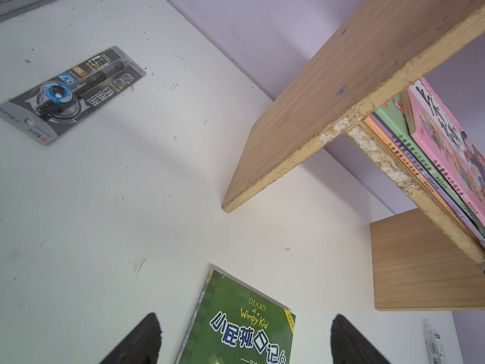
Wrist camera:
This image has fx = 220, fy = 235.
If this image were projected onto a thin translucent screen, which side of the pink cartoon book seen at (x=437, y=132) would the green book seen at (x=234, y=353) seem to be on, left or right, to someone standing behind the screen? right
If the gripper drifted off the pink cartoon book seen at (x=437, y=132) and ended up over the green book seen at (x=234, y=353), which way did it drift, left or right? left
